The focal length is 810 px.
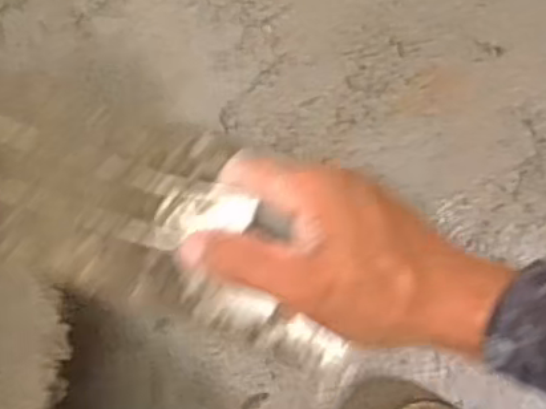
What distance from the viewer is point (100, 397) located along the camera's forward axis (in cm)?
58.9

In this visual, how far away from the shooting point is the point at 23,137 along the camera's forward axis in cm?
39.3

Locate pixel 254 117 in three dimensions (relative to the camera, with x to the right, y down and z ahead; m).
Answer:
(-0.014, -0.065, 0.610)

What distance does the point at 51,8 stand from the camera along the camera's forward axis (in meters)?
0.59

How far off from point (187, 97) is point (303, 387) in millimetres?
234

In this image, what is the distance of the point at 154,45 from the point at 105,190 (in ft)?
0.71

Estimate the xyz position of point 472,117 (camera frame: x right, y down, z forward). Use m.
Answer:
(0.153, -0.068, 0.646)

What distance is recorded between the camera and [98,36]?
595 mm

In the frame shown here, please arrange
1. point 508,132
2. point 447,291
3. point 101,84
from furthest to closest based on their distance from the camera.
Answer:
point 508,132 > point 101,84 > point 447,291

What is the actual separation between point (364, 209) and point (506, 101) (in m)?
0.31

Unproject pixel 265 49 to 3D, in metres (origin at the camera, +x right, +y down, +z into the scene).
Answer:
(-0.006, -0.118, 0.618)

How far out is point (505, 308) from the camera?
14.50 inches

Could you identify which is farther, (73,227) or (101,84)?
(101,84)

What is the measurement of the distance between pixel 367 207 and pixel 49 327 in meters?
0.21

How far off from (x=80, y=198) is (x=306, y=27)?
28.2 centimetres

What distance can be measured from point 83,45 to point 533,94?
1.155 ft

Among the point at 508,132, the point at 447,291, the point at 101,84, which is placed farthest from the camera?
the point at 508,132

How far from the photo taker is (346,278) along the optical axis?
373 millimetres

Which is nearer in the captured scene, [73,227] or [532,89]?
[73,227]

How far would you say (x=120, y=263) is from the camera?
0.42 m

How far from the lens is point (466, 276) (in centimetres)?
38.3

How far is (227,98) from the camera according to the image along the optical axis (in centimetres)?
60.8
